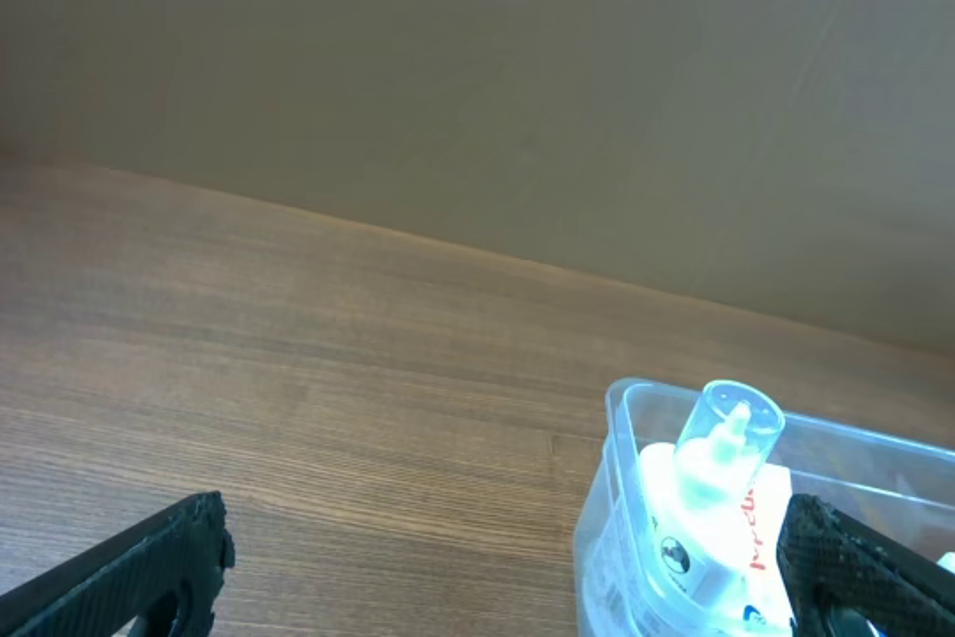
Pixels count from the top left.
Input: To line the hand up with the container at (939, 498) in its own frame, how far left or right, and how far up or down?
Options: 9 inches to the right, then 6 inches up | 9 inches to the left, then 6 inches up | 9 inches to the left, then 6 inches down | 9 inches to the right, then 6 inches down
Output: 9 inches to the right, then 6 inches down
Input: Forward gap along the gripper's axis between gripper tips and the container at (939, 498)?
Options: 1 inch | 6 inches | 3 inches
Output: 6 inches
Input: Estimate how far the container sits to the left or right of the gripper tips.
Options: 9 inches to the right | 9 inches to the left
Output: 9 inches to the right
